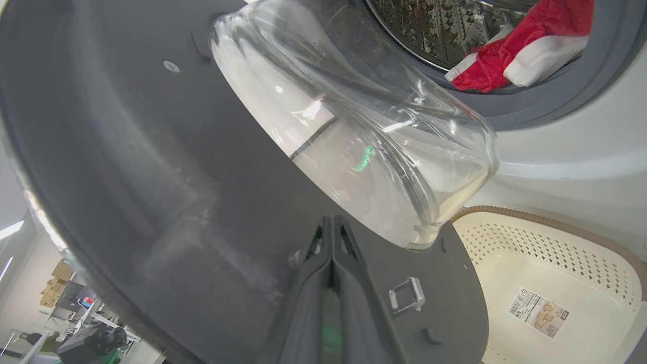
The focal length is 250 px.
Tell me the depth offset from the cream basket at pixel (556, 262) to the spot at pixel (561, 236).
About -0.067 m.
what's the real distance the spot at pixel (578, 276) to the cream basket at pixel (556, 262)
About 0.037 m.
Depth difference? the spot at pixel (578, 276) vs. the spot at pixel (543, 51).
About 0.143 m.
